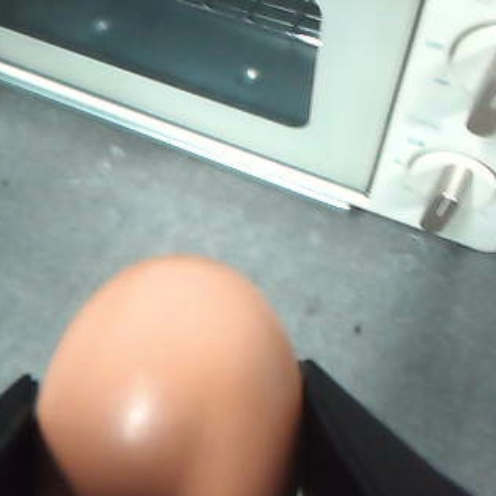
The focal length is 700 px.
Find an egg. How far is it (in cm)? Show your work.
Position in the image: (170, 396)
Edges: (39, 427), (298, 427)
Apparent size = 298 - 39 = 259 px
True size ≈ 3.7 cm
Distance from the camera = focal length * true size / apparent size = 700 * 3.7 / 259 = 10.0 cm
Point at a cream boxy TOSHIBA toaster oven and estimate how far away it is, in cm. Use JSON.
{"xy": [389, 33], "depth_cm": 24.8}
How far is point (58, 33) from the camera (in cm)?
38.1
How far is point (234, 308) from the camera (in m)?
0.103
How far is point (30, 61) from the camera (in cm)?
40.3
